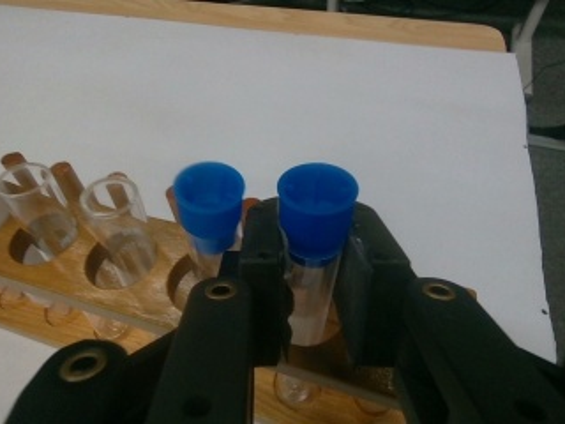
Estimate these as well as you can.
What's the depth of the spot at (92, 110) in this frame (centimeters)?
31.6 cm, roughly.

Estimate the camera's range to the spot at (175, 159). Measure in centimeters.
27.3 cm or so.

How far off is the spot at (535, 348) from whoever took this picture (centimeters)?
I'd estimate 18.2 cm.

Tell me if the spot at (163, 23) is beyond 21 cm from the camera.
yes

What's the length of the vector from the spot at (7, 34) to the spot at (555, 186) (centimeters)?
The distance is about 122.5 cm.

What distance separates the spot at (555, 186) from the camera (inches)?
The spot at (555, 186) sits about 41.3 in away.

